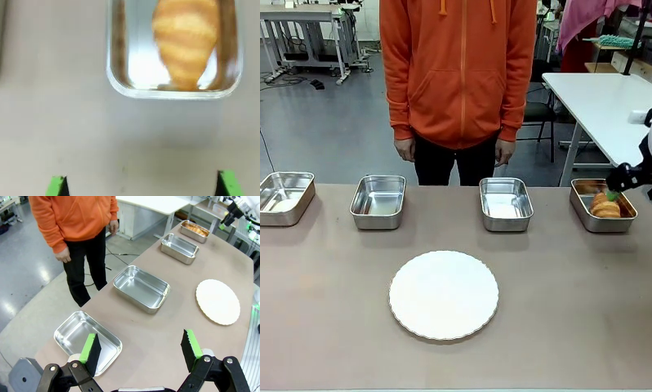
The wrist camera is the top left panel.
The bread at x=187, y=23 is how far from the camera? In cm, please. 24.9 centimetres.
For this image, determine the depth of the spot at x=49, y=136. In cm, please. 30.6 centimetres.
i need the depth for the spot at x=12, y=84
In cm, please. 30.9 centimetres.
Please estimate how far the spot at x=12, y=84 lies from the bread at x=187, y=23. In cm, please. 21.7 centimetres.
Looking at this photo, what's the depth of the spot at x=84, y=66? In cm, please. 30.4 centimetres.
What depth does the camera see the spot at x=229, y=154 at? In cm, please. 29.4 centimetres.
